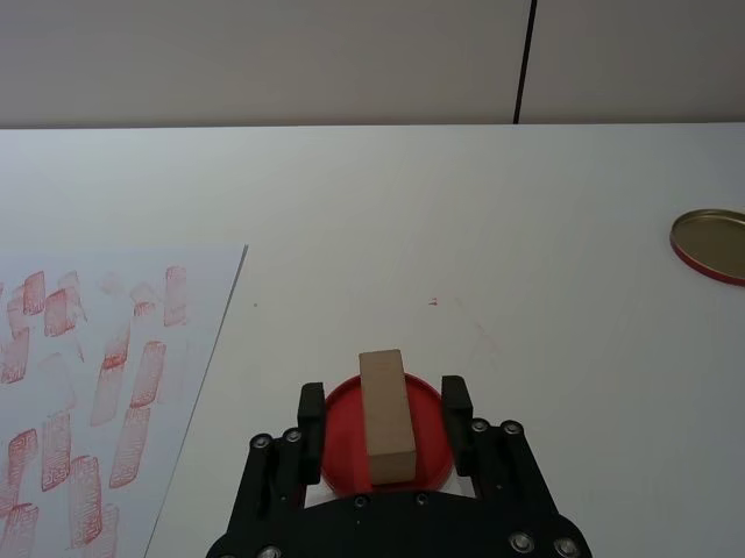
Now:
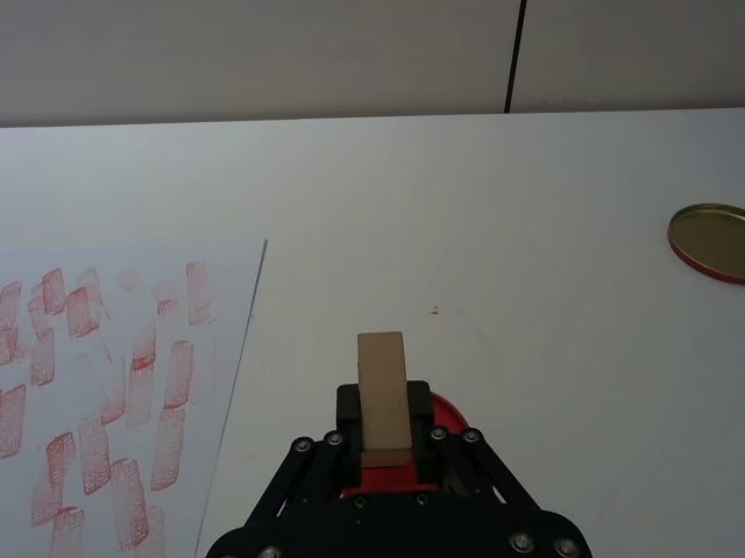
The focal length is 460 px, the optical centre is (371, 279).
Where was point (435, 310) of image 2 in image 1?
[434, 301]
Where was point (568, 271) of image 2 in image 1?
[567, 268]
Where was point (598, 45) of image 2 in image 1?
[603, 58]
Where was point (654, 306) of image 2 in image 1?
[652, 303]
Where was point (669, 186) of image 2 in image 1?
[672, 192]
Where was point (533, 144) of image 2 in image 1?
[538, 151]
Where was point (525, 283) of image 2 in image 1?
[524, 278]
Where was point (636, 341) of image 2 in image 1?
[632, 335]
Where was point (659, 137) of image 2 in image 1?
[663, 147]
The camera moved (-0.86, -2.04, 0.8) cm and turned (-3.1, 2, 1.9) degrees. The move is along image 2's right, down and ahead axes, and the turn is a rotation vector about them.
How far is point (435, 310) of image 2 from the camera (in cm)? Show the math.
Match in image 1: (434, 301)
Lens distortion: small
Corrected for the turn = (434, 301) rotated by (3.1, -2, -1.9) degrees = (418, 274)
Shift in y = 274 - 310 = -36 px
Pixels from centre = 274 - 279 = -5 px
Depth = (focal length × move down - pixels from centre × move ahead) / shift = (460 × (-2.04) - (-5) × 0.8) / (-36) = (-938.4 - (-4)) / (-36) = -934.4 / (-36) = 26.0 cm
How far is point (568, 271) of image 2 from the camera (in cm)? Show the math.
Match in image 1: (567, 268)
Lens distortion: small
Corrected for the turn = (567, 268) rotated by (3.1, -2, -1.9) degrees = (548, 237)
Shift in y = 237 - 271 = -34 px
Pixels from centre = 237 - 279 = -42 px
Depth = (focal length × move down - pixels from centre × move ahead) / shift = (460 × (-2.04) - (-42) × 0.8) / (-34) = (-938.4 - (-33.6)) / (-34) = -904.8 / (-34) = 26.6 cm
